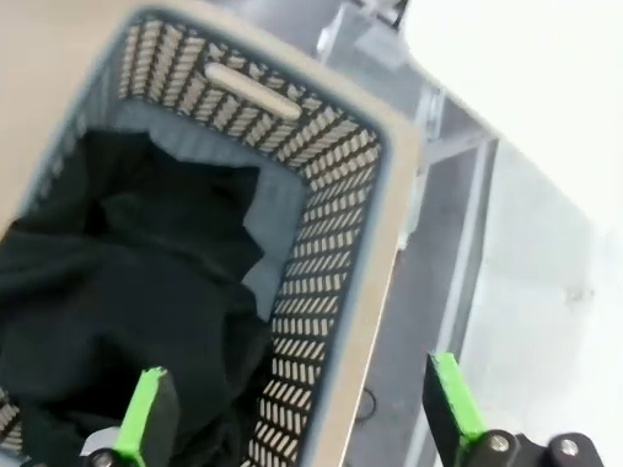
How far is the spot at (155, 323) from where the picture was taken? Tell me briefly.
Around 7.6 inches.

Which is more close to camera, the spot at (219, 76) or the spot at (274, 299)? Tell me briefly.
I'd say the spot at (219, 76).

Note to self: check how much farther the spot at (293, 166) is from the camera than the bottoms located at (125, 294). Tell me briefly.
Estimated 8.9 inches.

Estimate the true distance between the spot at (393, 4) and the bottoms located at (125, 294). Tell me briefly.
They're about 73.6 inches apart.

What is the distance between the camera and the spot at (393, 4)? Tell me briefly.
67.3 inches, roughly.

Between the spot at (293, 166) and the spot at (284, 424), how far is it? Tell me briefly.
Around 9.3 inches.

